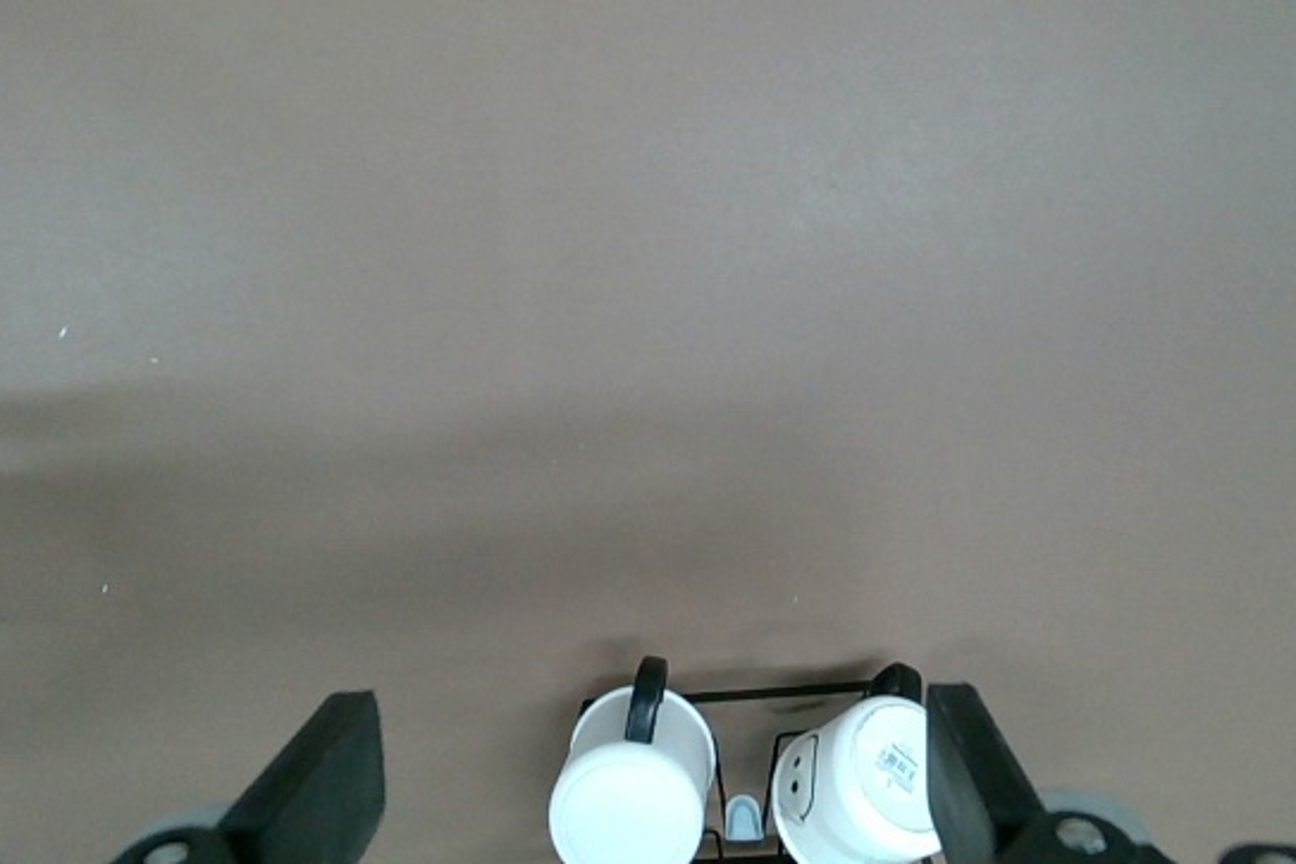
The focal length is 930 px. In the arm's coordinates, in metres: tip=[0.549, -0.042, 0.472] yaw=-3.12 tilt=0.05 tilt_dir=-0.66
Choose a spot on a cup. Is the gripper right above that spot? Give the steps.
Cup: at (633, 781)
Going straight down, the gripper lands at: (722, 394)
Gap right in the picture ~ -0.047 m
Gap up in the picture ~ -0.197 m
Picture right, in the arm's axes = (cos(yaw), sin(yaw)) = (cos(-3.12), sin(-3.12)) = (-1.000, -0.022)
Picture up, in the arm's axes = (-sin(yaw), cos(yaw)) = (0.022, -1.000)
Move = gap right * picture right + gap up * picture up = -0.047 * (-1.000, -0.022) + (-0.197) * (0.022, -1.000) = (0.043, 0.198) m
Target = tip + move = (0.549, -0.042) + (0.043, 0.198) = (0.592, 0.156) m
Length of the move = sqrt(0.043**2 + 0.198**2) = 0.203 m
Lined up (within 0.02 m)? 0.203 >= 0.02, so no
